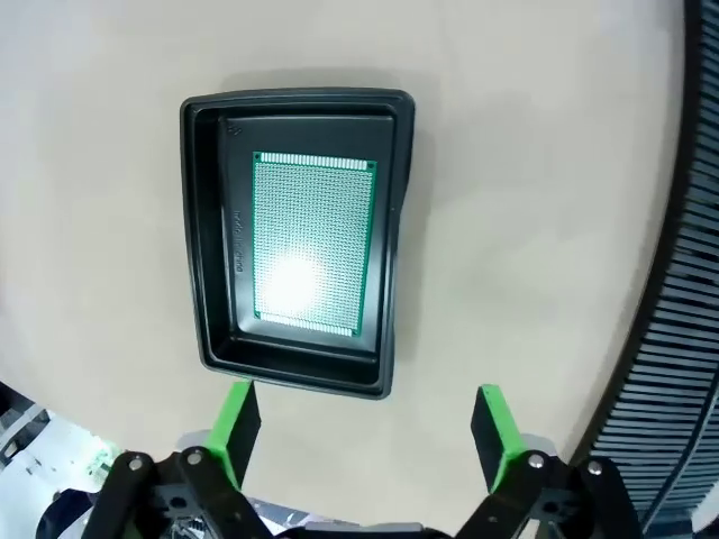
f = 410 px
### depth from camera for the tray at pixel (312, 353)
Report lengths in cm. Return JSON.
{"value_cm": 28.7}

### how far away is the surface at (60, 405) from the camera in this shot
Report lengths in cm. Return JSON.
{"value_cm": 42.5}

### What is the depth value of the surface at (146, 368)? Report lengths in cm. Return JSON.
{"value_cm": 34.3}

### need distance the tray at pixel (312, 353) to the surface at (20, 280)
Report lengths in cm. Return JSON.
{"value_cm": 37.5}

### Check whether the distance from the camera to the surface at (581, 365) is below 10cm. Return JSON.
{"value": false}

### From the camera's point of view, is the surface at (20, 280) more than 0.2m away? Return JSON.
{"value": true}

